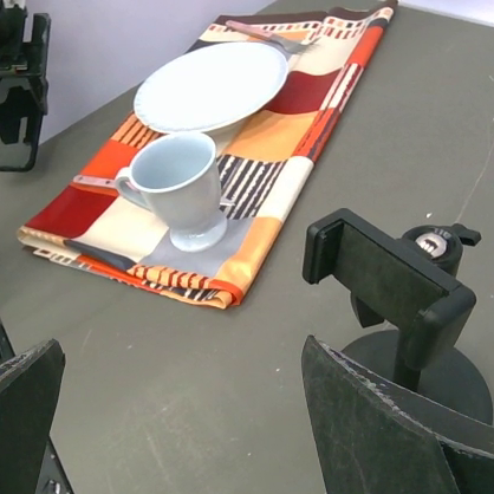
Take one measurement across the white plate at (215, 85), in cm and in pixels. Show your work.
True size: about 20.5 cm
Opposite edges: (136, 113), (286, 63)
Apparent size = sqrt((286 - 136)^2 + (113 - 63)^2) = 158 px
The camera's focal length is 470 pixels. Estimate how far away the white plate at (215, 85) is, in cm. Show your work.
Distance = focal length * true size / apparent size = 470 * 20.5 / 158 = 61.0 cm
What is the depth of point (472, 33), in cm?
58.7
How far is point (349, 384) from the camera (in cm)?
10.5
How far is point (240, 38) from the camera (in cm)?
74.4
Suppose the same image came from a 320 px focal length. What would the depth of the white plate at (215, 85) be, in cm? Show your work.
Distance = focal length * true size / apparent size = 320 * 20.5 / 158 = 41.5 cm
